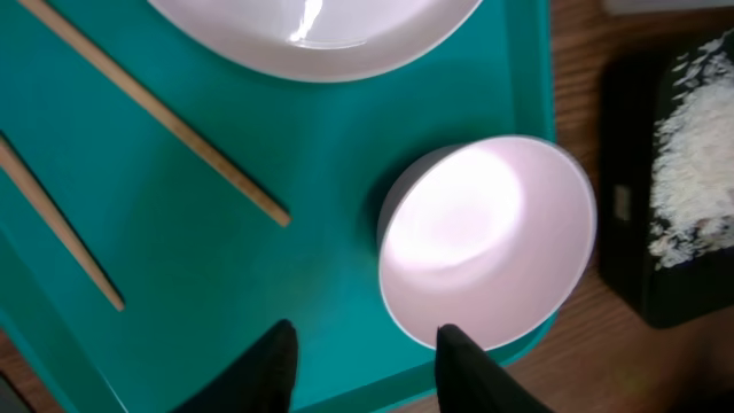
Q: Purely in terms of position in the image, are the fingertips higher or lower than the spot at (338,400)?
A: higher
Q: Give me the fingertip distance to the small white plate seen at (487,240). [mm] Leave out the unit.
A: 159
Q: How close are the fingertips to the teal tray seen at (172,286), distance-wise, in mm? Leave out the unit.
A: 156
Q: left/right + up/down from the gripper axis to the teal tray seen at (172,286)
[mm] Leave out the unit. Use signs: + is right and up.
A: -109, -58
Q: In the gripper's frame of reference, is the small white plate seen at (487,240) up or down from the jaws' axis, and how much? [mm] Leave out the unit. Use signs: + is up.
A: -49
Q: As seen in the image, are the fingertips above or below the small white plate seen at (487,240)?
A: below
